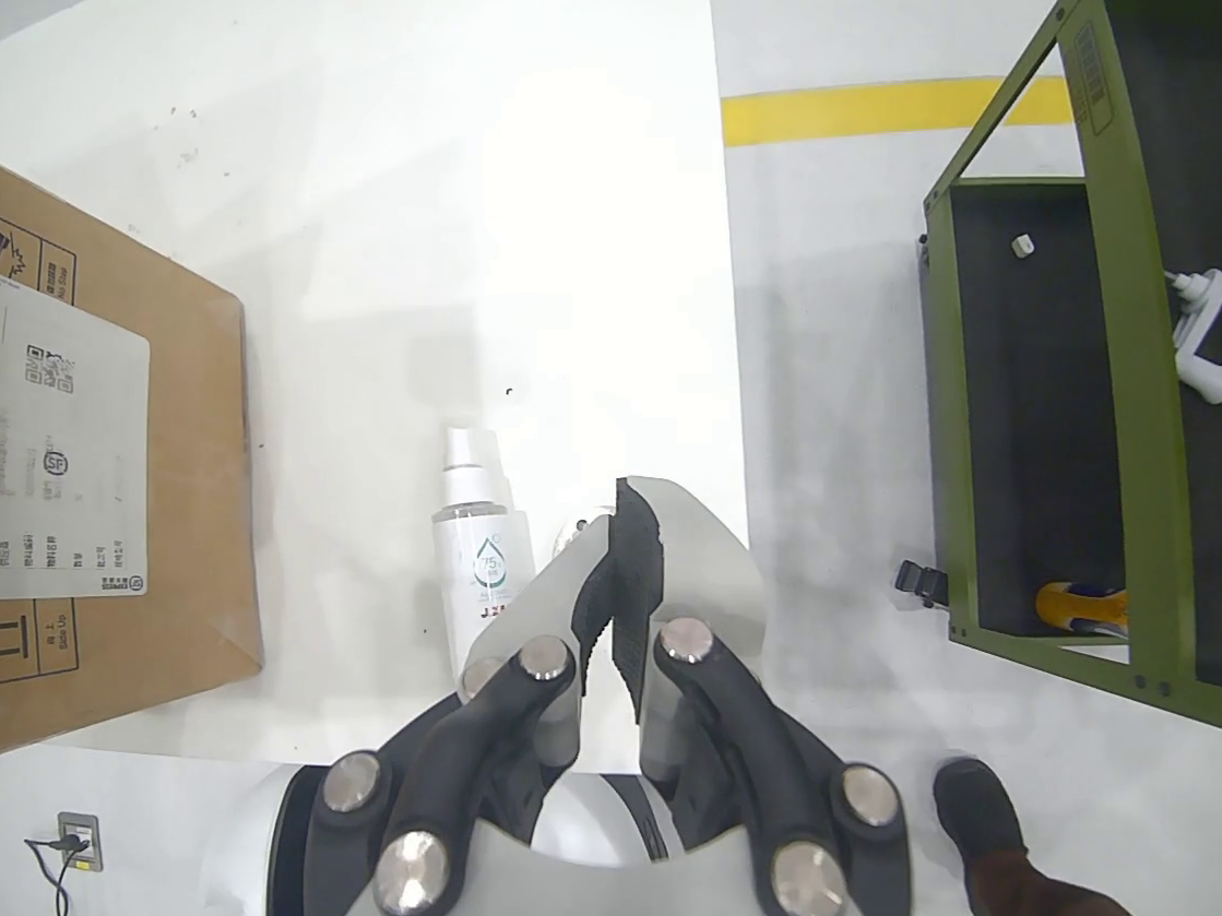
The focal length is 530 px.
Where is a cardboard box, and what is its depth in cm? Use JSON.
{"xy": [43, 657], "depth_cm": 19.9}
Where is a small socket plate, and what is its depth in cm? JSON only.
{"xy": [86, 825], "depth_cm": 102.0}
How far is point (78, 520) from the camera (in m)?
0.220
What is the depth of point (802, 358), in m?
0.892
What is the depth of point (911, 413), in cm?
86.4
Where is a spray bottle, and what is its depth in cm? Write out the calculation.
Position in the image: (479, 540)
Opposite edges: (437, 554), (528, 541)
Size in pixels = √((528 − 437)² + (554 − 541)²) = 92 px
Physical size ≈ 4.7 cm
Distance = focal length × physical size / size in pixels = 530 × 4.7 / 92 = 27.1 cm
